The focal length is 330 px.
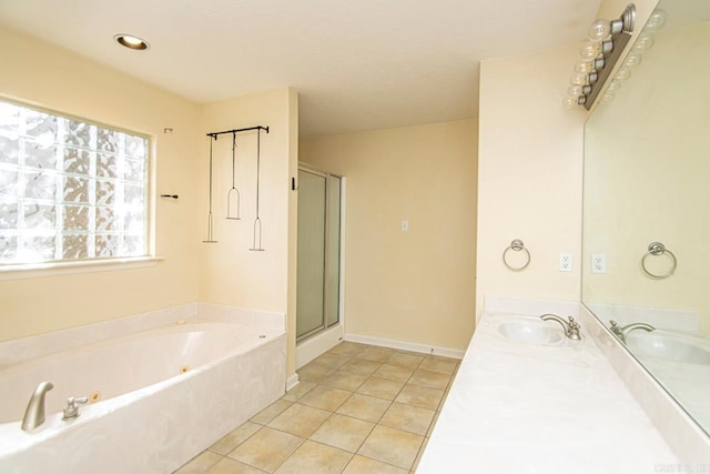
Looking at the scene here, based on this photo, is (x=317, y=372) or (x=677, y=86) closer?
(x=677, y=86)

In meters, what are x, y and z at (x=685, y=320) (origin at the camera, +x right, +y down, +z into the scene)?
(0.85, 0.21, 0.85)

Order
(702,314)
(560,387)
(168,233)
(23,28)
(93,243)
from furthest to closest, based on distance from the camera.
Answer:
(168,233) → (93,243) → (23,28) → (560,387) → (702,314)

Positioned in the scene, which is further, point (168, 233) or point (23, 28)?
point (168, 233)

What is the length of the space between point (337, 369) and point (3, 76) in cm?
302

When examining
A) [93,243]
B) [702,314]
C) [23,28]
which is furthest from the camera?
[93,243]

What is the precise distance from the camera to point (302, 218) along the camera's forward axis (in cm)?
326

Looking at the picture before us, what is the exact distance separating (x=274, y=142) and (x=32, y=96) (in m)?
1.42

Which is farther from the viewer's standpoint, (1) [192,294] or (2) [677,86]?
(1) [192,294]

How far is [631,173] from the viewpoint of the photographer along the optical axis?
4.02 ft

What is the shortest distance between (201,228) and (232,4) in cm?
186

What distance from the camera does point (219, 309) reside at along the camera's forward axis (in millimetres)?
2859

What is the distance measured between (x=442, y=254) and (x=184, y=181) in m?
2.54

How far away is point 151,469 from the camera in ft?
5.17

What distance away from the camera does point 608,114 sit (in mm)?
1496

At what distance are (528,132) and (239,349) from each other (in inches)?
89.6

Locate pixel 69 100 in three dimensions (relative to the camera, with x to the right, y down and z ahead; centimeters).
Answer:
(-181, -86, 210)

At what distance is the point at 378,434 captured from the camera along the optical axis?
2064 millimetres

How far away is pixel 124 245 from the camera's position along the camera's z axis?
248 centimetres

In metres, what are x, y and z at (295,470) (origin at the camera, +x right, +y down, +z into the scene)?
(-0.31, 1.22, 1.74)

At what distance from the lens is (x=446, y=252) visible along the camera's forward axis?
344 centimetres

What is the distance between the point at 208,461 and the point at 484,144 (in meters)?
2.42

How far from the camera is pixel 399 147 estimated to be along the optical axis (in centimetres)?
362
